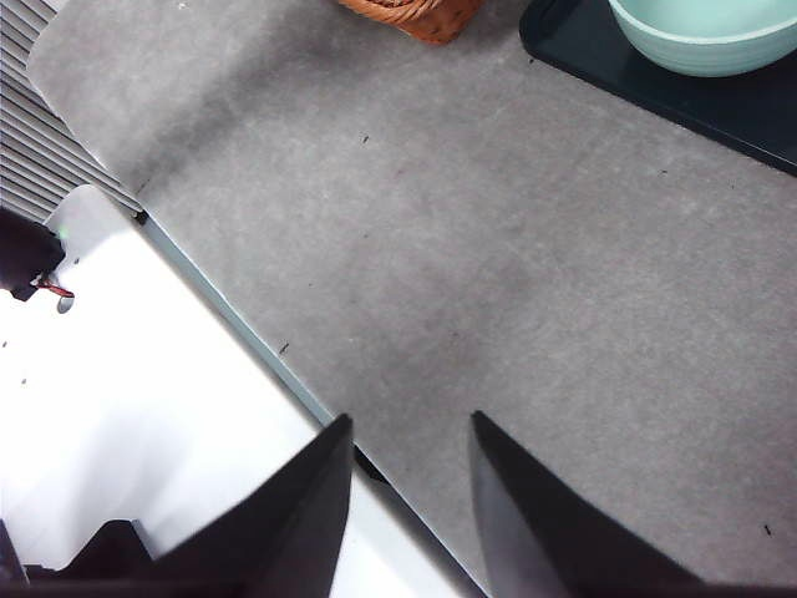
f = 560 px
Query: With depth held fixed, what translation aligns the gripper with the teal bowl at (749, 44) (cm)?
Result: 15.4 centimeters to the right, 8.7 centimeters up
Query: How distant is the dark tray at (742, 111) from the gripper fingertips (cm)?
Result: About 27.8 centimeters
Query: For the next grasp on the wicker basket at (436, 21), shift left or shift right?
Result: Right
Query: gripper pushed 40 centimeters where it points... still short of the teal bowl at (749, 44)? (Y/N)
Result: N
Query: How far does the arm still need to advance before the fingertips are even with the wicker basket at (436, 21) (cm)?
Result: About 30.6 centimeters
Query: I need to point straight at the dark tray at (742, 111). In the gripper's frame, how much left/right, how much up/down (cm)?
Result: 17.6 centimeters to the right, 5.6 centimeters up
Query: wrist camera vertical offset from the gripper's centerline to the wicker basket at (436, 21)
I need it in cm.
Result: 10.7 centimeters up
